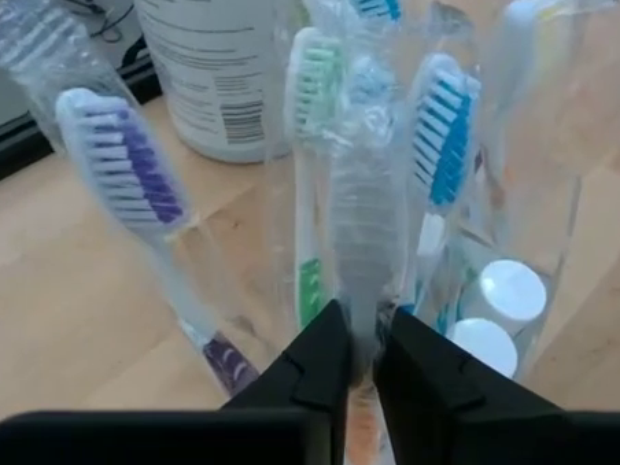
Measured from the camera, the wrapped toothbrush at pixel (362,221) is 90 mm away.
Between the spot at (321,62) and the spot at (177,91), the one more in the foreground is the spot at (321,62).
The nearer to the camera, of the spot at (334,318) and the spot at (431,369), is the spot at (431,369).
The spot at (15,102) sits 1502 mm from the camera.
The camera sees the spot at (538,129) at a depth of 310 mm.
